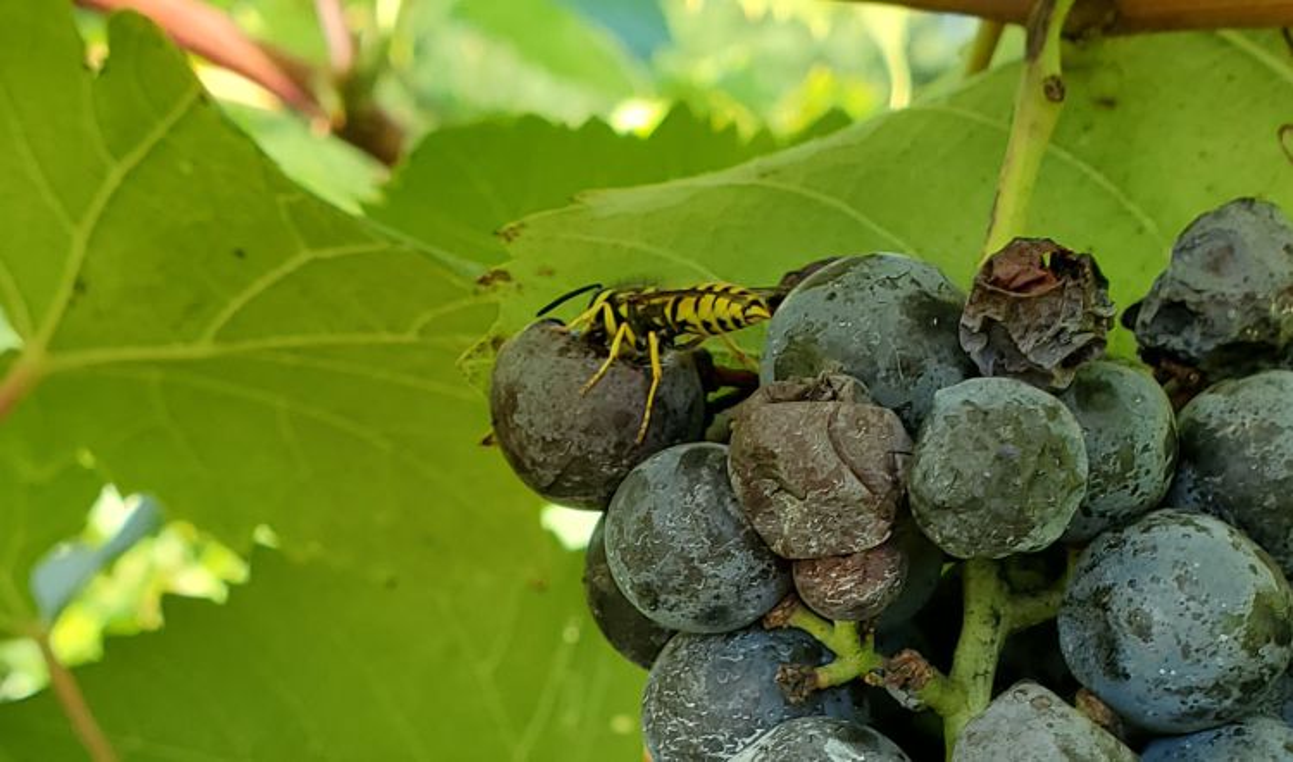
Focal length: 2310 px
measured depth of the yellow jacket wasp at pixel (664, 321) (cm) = 14.7
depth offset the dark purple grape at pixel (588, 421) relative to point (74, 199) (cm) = -5.3
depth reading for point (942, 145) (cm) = 18.2
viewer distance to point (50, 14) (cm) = 18.7
